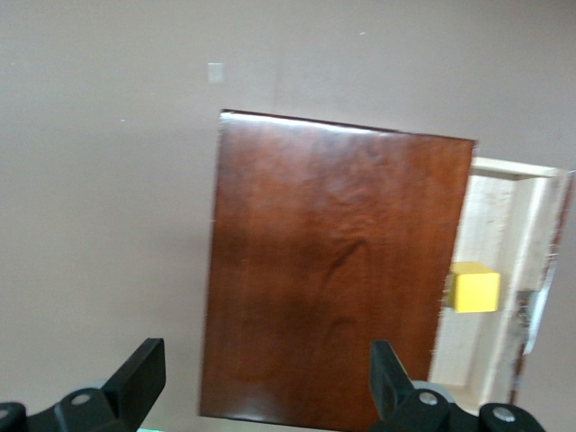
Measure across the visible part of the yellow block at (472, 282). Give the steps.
True span ~ 6.4 cm
Opposite edges: (470, 312), (474, 262)
Apparent span = sqrt((474 - 470)**2 + (312 - 262)**2) = 50 px
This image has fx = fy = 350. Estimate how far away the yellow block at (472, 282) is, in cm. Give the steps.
Depth = focal length * true span / apparent span = 350 * 6.4 / 50 = 44.8 cm
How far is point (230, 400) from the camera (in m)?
0.396
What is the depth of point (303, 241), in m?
0.363
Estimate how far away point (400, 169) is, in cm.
35.1
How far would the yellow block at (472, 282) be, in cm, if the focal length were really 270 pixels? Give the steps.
Depth = focal length * true span / apparent span = 270 * 6.4 / 50 = 34.6 cm
